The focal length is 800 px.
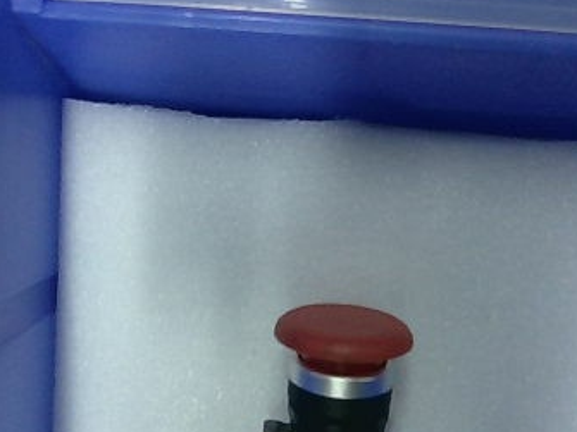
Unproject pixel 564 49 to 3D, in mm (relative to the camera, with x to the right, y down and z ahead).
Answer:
(68, -41, 199)

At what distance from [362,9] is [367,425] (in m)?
0.111

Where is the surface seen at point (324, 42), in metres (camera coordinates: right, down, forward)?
(0.009, -0.044, 0.204)

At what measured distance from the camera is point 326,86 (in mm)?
225

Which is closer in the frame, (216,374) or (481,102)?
(481,102)

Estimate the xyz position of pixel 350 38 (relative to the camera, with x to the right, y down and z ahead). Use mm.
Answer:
(16, -44, 202)

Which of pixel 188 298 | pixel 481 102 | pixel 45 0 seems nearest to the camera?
pixel 45 0

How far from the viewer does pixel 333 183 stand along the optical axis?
0.240m

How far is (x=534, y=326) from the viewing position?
24.3 cm

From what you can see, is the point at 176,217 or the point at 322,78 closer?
the point at 322,78

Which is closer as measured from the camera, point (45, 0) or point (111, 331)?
point (45, 0)

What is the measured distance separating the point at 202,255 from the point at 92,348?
0.150ft

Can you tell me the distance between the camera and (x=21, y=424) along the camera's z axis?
8.90 inches

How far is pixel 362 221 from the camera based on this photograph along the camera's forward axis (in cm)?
24.1

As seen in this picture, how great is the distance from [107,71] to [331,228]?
7.9 centimetres

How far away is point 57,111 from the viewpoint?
0.236 metres

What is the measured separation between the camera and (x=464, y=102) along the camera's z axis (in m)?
0.226

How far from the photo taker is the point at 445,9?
7.79 inches

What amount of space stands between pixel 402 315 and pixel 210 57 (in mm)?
96

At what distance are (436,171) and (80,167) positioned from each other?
0.350 ft

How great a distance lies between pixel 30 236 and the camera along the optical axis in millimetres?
222

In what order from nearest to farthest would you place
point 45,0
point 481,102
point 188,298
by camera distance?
1. point 45,0
2. point 481,102
3. point 188,298

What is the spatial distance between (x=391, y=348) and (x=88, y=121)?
11.1cm
